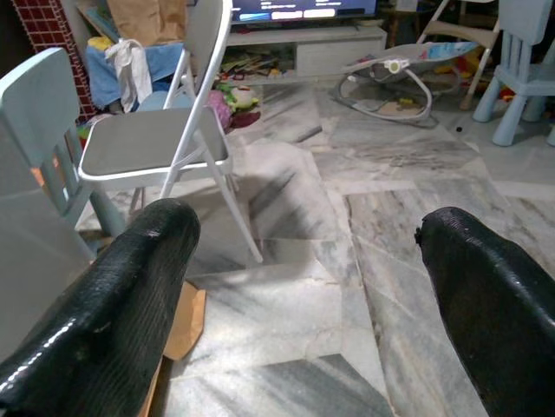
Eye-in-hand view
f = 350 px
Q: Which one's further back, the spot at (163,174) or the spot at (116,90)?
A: spot at (116,90)
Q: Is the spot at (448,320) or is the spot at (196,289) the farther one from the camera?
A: spot at (196,289)
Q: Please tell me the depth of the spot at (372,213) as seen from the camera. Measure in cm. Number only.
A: 123.1
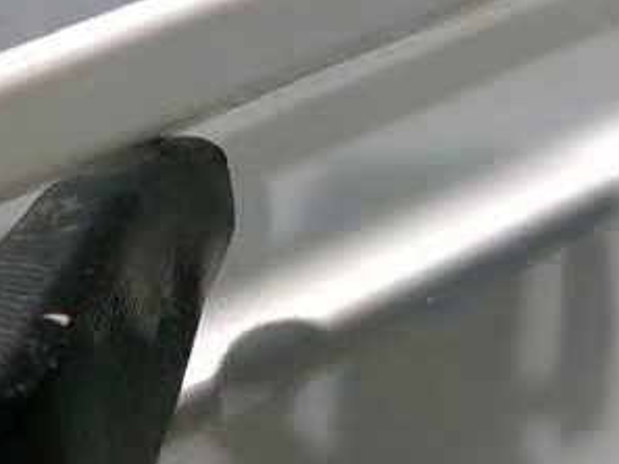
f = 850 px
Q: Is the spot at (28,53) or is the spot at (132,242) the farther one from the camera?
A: spot at (28,53)
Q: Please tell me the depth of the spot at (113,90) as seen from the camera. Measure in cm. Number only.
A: 10.3
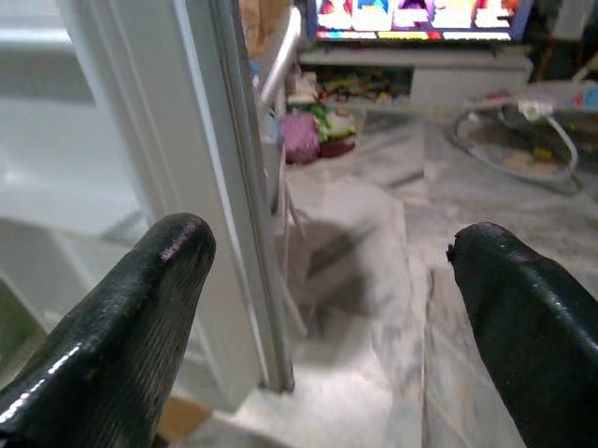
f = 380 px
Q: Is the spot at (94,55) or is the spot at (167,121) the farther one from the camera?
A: spot at (167,121)
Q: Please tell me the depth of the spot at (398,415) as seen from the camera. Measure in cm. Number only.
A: 81.5
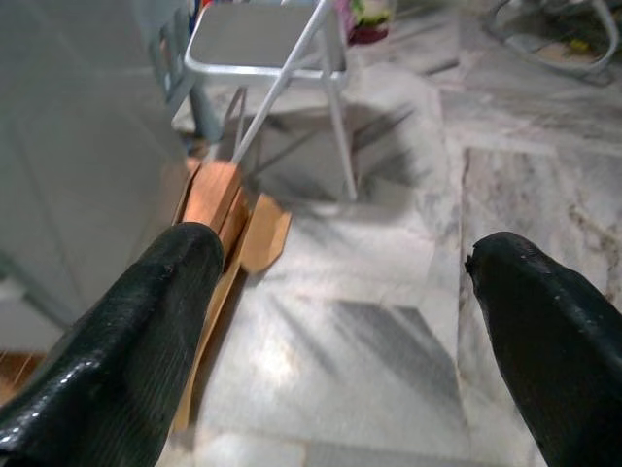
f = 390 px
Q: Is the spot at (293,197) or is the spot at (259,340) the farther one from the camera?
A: spot at (293,197)
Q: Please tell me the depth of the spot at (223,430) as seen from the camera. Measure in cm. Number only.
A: 75.5
